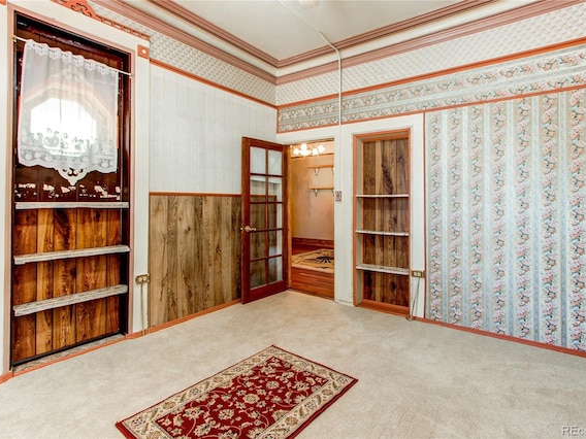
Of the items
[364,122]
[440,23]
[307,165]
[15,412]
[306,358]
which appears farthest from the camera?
[307,165]

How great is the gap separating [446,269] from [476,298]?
0.38 metres

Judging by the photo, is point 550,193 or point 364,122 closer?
point 550,193

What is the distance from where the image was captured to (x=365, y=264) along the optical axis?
416 cm

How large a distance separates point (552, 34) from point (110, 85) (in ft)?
12.9

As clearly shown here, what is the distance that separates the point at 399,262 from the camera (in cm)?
397

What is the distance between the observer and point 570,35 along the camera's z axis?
278 cm

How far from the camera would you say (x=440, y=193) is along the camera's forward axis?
3432mm

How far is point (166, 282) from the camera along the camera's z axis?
11.1 ft

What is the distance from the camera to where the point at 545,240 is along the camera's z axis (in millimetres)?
2881

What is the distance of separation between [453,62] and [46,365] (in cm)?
455

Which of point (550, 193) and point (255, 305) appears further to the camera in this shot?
point (255, 305)

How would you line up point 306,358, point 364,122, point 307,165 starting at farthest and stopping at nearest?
1. point 307,165
2. point 364,122
3. point 306,358

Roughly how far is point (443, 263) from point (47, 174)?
146 inches

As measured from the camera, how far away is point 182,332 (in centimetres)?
324

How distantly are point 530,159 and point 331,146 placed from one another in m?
5.21

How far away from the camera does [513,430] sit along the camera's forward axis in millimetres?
1818

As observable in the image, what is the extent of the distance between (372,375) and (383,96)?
298cm

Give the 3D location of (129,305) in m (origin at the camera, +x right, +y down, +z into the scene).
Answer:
(-1.52, 0.80, 3.08)

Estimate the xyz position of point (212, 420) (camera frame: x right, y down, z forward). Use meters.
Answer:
(-0.47, 1.18, 1.92)

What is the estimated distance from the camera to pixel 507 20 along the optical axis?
303cm

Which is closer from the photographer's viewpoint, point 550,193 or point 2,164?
point 2,164

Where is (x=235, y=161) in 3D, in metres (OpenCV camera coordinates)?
(-0.72, -0.73, 4.11)
